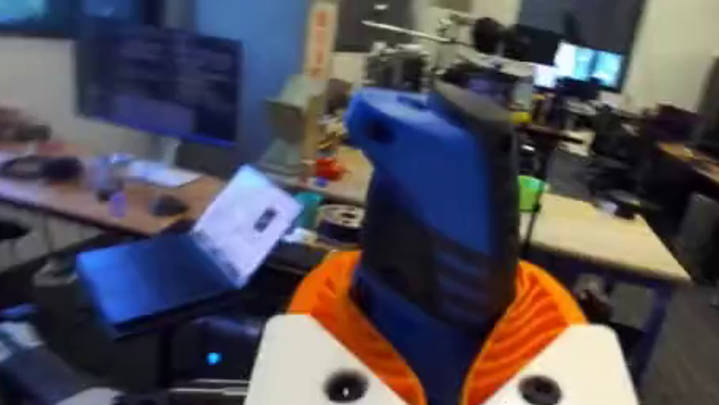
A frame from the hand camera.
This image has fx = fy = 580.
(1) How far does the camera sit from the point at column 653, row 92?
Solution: around 261.6in
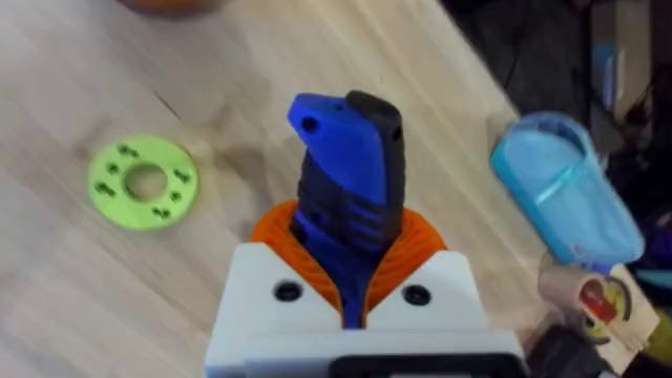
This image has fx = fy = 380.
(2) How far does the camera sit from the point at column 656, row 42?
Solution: around 73.6in
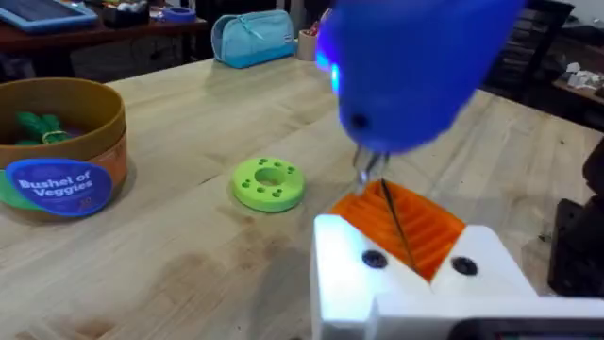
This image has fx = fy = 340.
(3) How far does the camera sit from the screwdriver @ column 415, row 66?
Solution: around 3.4in
